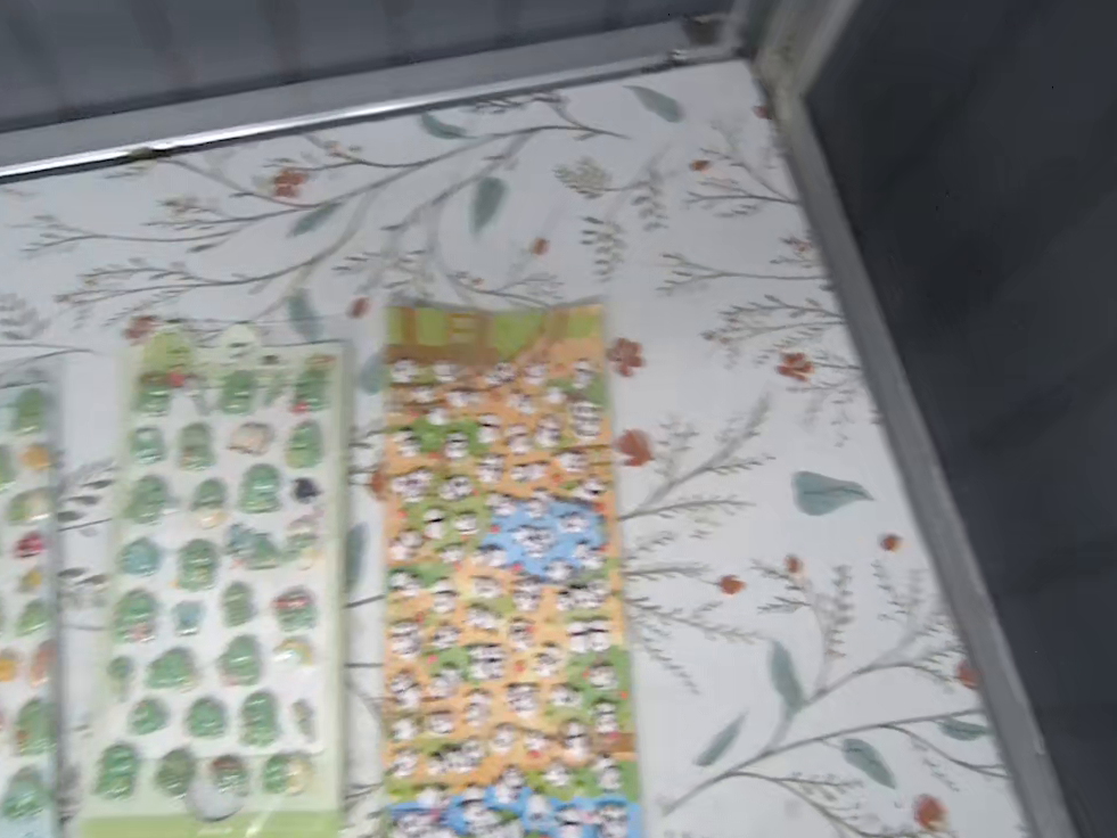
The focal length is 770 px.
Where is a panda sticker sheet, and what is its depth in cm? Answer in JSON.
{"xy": [506, 674], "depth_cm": 30.2}
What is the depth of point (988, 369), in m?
0.324
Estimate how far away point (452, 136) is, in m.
0.370
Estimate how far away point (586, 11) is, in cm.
38.2
